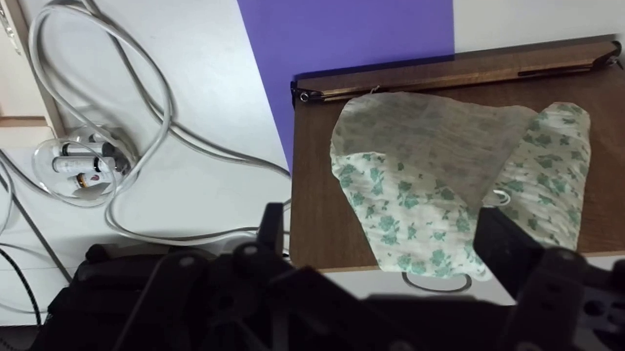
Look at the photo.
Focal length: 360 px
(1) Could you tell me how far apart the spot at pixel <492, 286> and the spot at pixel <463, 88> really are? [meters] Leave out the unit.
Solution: 0.413
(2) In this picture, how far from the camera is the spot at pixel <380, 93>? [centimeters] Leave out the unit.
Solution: 43.7
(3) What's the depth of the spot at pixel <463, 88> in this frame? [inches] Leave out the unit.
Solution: 17.6
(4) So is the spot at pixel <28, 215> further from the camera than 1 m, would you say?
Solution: No.
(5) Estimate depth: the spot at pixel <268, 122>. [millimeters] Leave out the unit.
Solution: 531
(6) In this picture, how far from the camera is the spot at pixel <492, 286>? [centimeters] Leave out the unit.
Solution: 67.0
